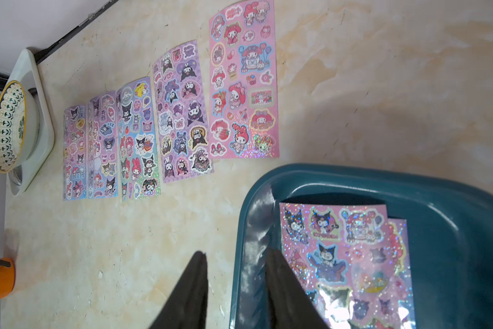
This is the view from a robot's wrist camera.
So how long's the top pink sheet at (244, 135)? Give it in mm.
172mm

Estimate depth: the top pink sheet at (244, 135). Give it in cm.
24cm

